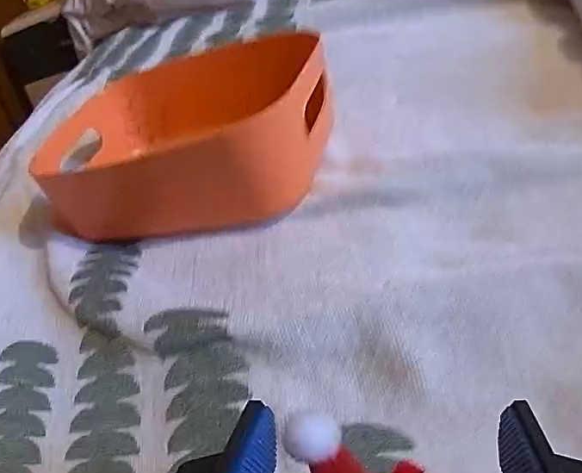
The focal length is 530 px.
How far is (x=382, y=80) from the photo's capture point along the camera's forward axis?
0.42 m

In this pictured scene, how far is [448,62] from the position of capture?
0.43m

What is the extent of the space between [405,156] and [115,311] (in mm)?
193

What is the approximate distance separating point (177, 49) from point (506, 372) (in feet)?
1.81

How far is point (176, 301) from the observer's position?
0.894ft

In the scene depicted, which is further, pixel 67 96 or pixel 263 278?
pixel 67 96

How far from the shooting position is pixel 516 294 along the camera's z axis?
0.22 metres

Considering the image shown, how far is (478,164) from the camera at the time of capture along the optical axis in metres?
0.30

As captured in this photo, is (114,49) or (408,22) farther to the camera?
(114,49)

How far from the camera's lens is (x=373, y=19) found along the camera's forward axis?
1.803 feet

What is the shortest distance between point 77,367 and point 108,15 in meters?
0.70

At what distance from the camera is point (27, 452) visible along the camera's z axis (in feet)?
0.79

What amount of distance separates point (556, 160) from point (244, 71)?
0.23 meters

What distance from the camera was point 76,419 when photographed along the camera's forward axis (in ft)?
0.82

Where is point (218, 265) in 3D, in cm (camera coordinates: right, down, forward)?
(-4.1, 1.6, 29.5)

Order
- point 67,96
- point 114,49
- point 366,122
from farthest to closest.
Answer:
1. point 114,49
2. point 67,96
3. point 366,122

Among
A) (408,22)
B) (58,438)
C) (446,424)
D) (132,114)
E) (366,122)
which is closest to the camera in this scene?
(446,424)

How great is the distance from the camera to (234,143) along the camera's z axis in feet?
0.88

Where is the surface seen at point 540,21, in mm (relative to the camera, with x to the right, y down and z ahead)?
(250, -233, 484)

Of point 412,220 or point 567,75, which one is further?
point 567,75

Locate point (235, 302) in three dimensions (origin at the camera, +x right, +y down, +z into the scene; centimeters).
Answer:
(-2.7, 3.2, 26.0)

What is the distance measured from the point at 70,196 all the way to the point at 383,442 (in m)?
0.24

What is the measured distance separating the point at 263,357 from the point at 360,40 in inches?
15.15
